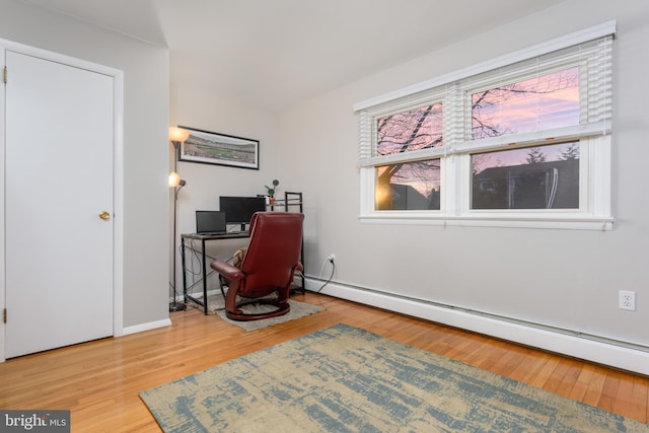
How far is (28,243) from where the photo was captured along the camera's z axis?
7.07 ft

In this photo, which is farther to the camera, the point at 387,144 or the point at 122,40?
the point at 387,144

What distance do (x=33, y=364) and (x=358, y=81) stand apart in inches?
143

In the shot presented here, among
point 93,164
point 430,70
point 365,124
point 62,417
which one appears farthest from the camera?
point 365,124

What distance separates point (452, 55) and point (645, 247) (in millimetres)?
1972

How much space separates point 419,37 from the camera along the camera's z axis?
2596 mm

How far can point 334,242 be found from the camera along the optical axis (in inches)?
148

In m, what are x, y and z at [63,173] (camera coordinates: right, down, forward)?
(-1.89, -0.31, 2.28)

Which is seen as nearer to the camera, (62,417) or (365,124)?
(62,417)

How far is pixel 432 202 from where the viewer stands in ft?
9.77

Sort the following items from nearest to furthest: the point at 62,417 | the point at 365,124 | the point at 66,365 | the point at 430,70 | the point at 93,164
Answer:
the point at 62,417, the point at 66,365, the point at 93,164, the point at 430,70, the point at 365,124

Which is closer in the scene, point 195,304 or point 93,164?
point 93,164

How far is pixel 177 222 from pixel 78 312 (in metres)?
1.38

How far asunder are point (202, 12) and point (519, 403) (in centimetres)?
314

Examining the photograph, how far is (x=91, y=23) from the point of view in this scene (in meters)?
2.38

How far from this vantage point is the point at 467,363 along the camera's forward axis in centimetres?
205

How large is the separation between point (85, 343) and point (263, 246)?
1491 millimetres

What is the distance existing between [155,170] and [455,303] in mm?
2826

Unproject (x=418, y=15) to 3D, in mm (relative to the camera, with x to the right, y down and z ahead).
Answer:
(689, -1475, 2307)

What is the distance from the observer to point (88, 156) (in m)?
2.38

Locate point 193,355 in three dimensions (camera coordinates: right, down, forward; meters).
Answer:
(-0.90, 0.96, 2.16)

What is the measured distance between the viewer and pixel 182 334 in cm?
256

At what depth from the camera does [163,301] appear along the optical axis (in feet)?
9.02
